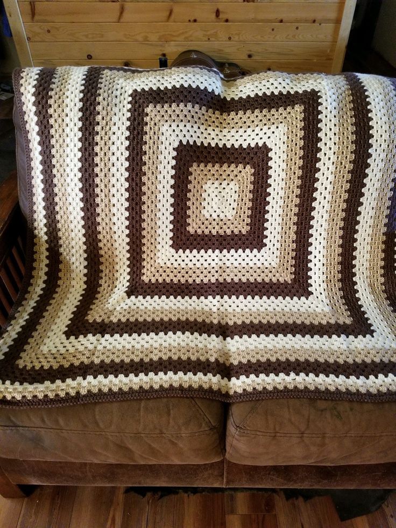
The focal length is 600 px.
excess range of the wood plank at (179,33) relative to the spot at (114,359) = 3.3 feet.
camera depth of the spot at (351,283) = 5.3 feet.
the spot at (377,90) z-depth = 5.1 feet.
